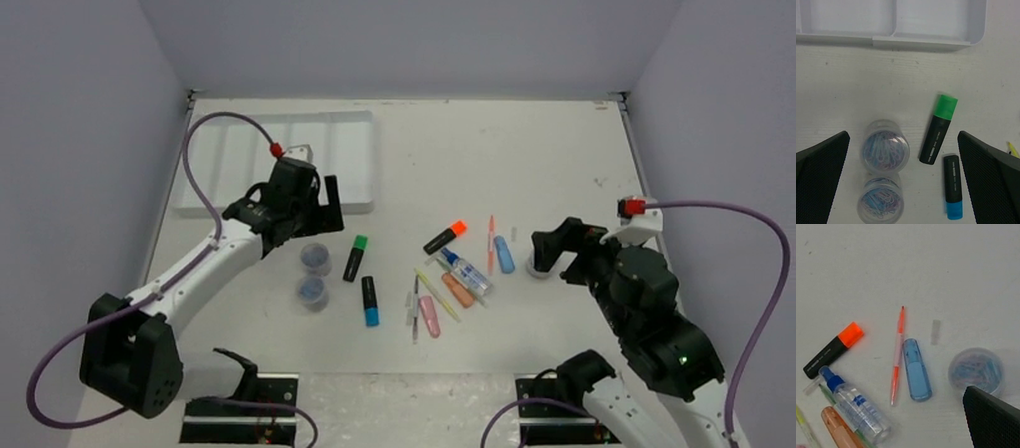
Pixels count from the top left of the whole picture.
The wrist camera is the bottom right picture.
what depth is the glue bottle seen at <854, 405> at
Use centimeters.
39 cm

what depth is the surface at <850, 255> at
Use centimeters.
53 cm

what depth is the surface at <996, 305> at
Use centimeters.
43 cm

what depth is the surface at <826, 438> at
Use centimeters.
41 cm

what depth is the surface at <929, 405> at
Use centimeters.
39 cm

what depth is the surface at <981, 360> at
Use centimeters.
36 cm

